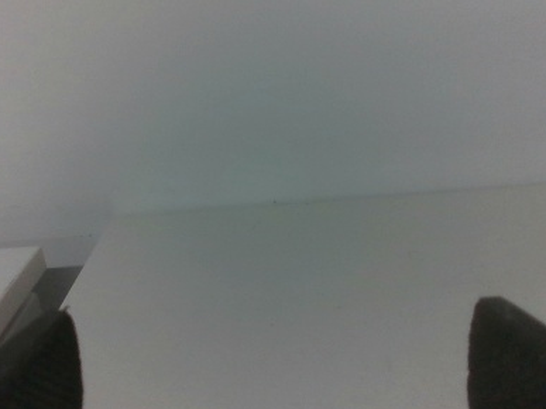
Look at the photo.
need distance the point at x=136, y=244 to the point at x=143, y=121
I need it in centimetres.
I get 12.1 centimetres.

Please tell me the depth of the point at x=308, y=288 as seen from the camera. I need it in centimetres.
About 51.3 centimetres.

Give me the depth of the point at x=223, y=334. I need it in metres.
That's 0.466 metres.

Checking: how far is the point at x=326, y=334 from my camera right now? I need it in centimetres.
Looks like 45.4 centimetres.

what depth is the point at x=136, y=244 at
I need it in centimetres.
61.9 centimetres from the camera.

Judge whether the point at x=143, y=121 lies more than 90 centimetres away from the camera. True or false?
false

